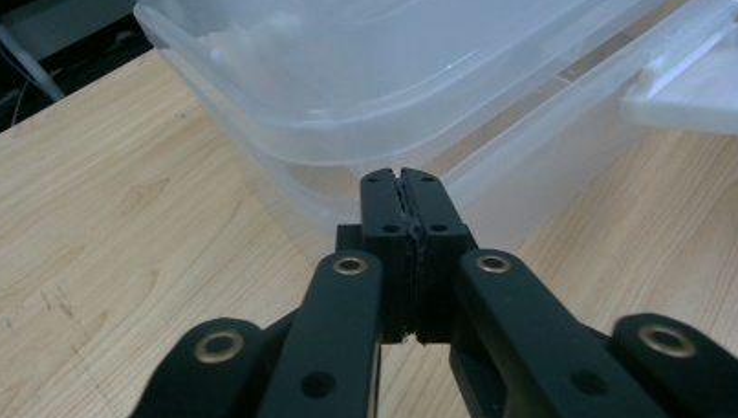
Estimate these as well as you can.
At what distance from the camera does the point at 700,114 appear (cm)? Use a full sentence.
From the viewpoint of this photo, the point at 700,114 is 14.4 centimetres away.

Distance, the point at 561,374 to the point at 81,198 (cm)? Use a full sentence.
Between the point at 561,374 and the point at 81,198, the distance is 32.3 centimetres.

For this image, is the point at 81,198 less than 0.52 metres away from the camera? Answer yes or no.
yes

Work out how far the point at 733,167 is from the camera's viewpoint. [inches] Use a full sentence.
Along the camera's viewing axis, the point at 733,167 is 9.2 inches out.

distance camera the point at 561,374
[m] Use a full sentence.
Seen from the camera, the point at 561,374 lies at a depth of 0.051 metres.

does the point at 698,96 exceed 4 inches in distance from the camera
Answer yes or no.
yes

